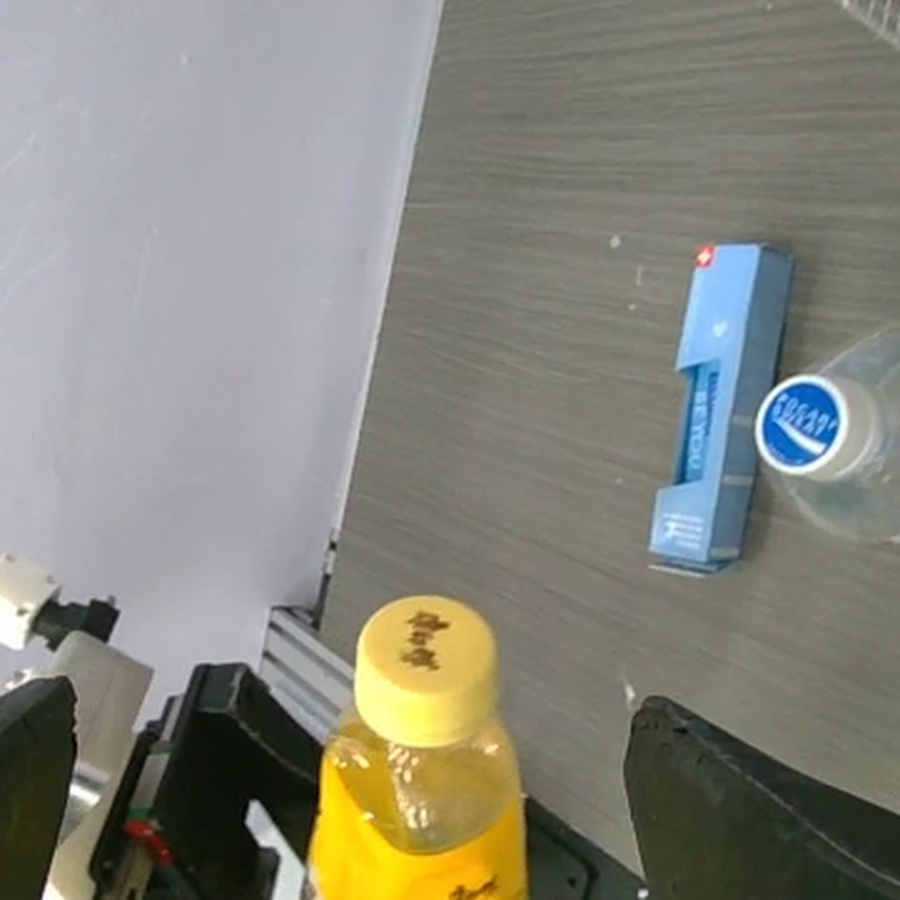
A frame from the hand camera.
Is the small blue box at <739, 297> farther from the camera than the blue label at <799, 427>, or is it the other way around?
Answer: The small blue box is farther.
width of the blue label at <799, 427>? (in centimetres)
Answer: About 2.2 centimetres across.
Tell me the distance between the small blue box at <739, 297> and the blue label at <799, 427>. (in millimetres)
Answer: roughly 227 millimetres
